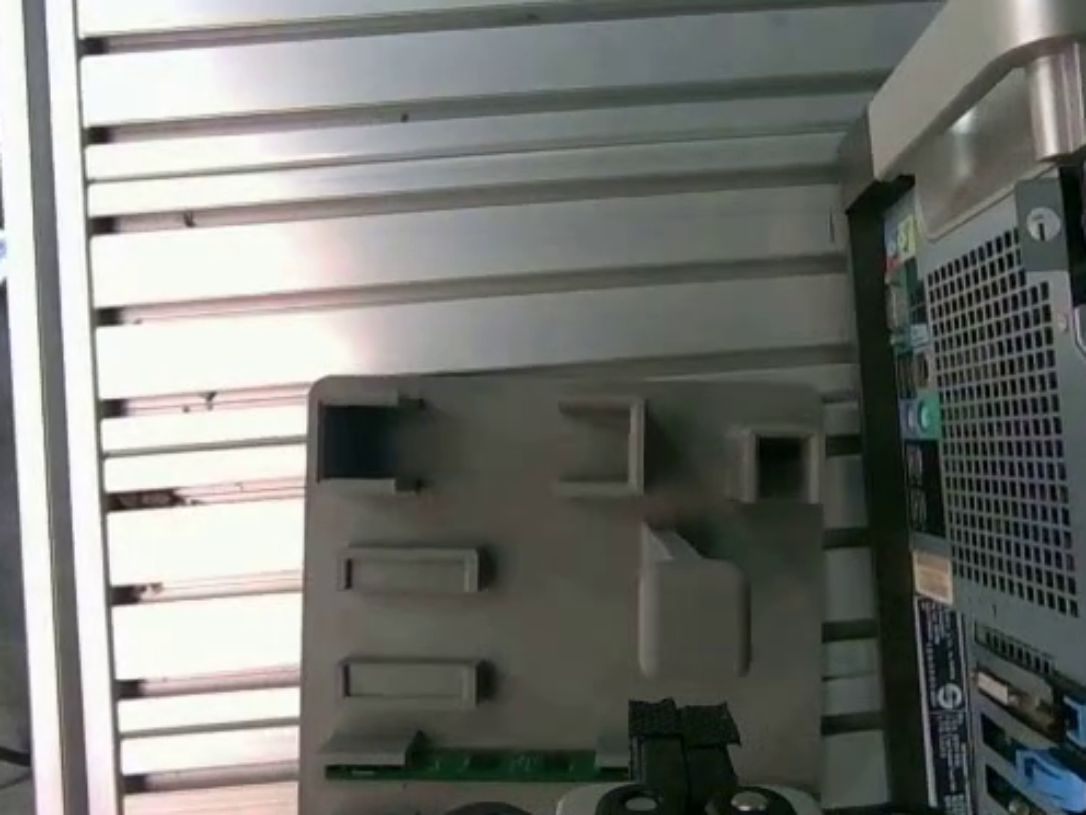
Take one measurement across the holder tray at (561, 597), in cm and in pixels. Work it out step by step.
Actual span ≈ 21.7 cm
Edges: (303, 617), (824, 617)
Apparent span = 824 − 303 = 521 px
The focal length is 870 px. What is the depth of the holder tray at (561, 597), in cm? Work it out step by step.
Distance = focal length × actual span ÷ apparent span = 870 × 21.7 ÷ 521 = 36.2 cm
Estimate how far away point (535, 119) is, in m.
0.377
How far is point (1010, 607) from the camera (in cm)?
27.0
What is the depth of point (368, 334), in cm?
37.1
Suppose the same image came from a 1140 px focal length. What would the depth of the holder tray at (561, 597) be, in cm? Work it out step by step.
Distance = focal length × actual span ÷ apparent span = 1140 × 21.7 ÷ 521 = 47.5 cm
